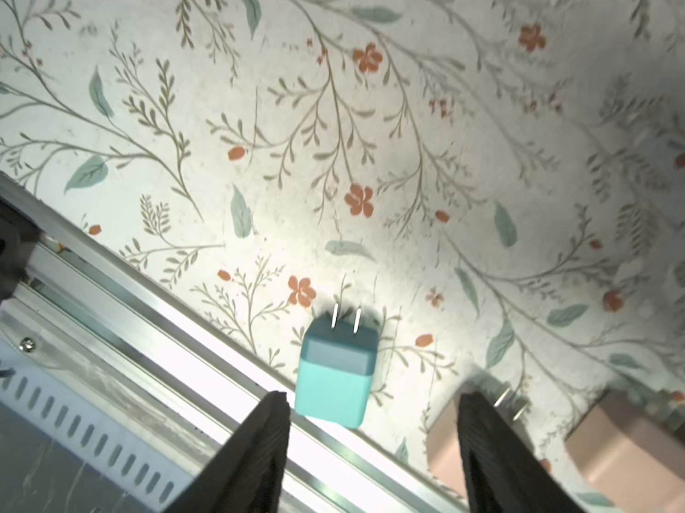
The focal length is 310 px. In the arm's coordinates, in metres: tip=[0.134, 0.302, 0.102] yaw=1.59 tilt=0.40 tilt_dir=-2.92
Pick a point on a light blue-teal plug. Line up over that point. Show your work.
Light blue-teal plug: pixel (336, 377)
Where the gripper would land: (394, 308)
Gap right in the picture ≈ -0.030 m
Gap up in the picture ≈ -0.029 m
Picture right, in the arm's axes = (cos(yaw), sin(yaw)) = (cos(1.59), sin(1.59)) = (-0.019, 1.000)
Picture up, in the arm's axes = (-sin(yaw), cos(yaw)) = (-1.000, -0.019)
Move = gap right * picture right + gap up * picture up = -0.030 * (-0.019, 1.000) + (-0.029) * (-1.000, -0.019) = (0.030, -0.029) m
Goal = tip + move = (0.134, 0.302) + (0.030, -0.029) = (0.164, 0.273) m
Length of the move = sqrt(0.030^2 + (-0.029)^2) = 0.042 m
Lined up already (within 0.02 m)? 0.042 >= 0.02, so no
